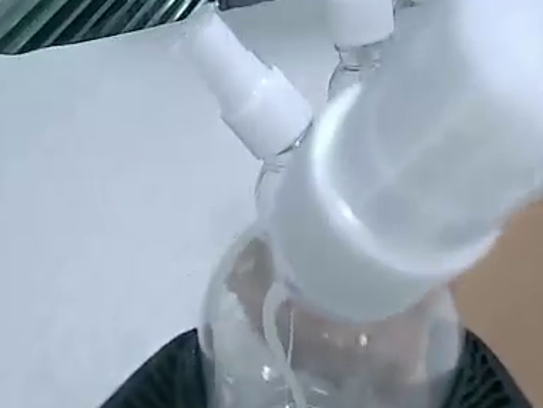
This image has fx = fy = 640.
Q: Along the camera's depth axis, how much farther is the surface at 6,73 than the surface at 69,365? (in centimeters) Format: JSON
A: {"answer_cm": 34.9}
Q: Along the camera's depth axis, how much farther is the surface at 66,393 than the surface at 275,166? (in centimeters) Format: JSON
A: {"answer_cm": 13.0}
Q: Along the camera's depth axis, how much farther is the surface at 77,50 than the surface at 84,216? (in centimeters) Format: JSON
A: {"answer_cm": 22.3}
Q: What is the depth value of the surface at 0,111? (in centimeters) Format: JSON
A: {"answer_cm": 60.8}
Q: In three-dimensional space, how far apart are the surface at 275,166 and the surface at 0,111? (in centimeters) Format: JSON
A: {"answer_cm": 49.3}
